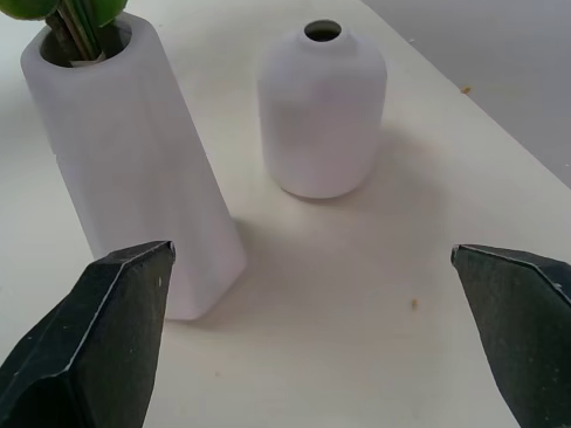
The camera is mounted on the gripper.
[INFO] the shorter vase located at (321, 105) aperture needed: 3 inches
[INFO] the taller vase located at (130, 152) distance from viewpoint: 6 inches
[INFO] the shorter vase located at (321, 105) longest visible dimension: 4 inches
